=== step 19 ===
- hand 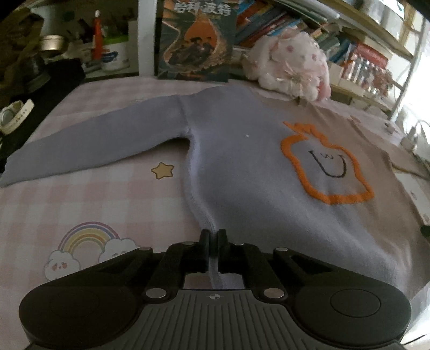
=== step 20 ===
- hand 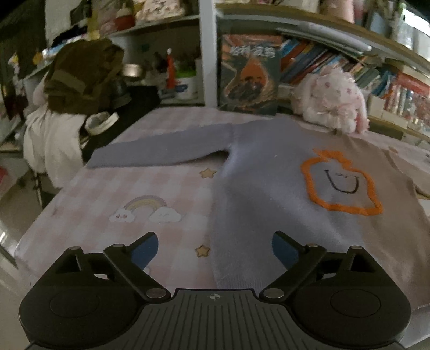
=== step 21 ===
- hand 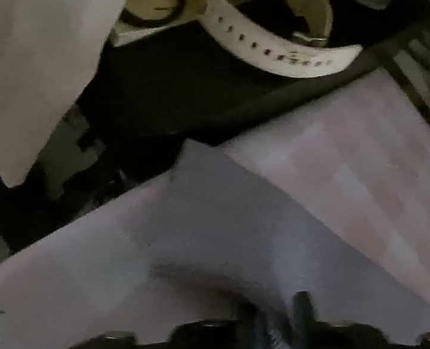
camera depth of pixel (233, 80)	0.196 m
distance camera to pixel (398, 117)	0.348 m
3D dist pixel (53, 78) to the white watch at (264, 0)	0.117 m
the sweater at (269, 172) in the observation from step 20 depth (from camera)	0.304 m
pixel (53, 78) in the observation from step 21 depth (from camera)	0.170 m
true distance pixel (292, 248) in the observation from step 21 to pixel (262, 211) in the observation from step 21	0.019 m
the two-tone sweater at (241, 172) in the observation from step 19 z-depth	0.212 m
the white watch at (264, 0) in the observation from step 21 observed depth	0.222 m
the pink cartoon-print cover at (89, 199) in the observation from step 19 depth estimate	0.177 m
